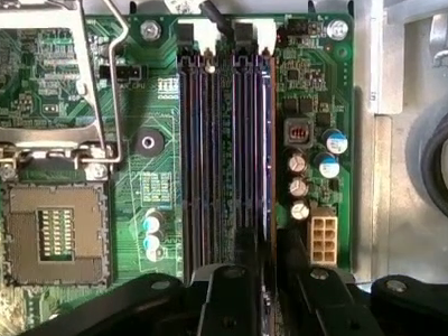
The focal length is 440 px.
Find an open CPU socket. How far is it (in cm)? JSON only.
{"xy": [52, 223], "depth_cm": 17.6}
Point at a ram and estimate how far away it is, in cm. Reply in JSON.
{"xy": [270, 168], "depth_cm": 15.7}
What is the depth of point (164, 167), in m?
0.18
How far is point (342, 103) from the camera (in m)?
0.17
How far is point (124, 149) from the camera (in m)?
0.17
